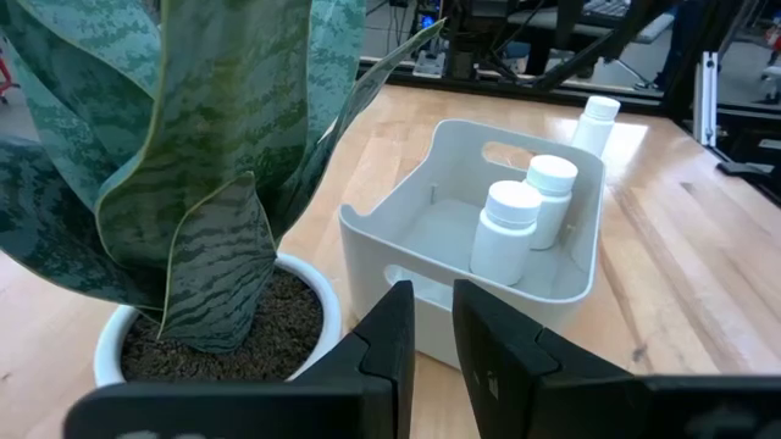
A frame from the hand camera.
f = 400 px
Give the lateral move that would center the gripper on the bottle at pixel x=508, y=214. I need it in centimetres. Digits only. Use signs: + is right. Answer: 6.3
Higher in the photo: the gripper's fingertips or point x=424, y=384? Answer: the gripper's fingertips
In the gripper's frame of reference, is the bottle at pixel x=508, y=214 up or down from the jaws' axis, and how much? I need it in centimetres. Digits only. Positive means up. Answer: -2.6
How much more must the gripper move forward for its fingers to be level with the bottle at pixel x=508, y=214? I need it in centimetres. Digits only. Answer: 14.7
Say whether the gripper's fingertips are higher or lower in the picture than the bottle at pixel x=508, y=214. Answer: lower
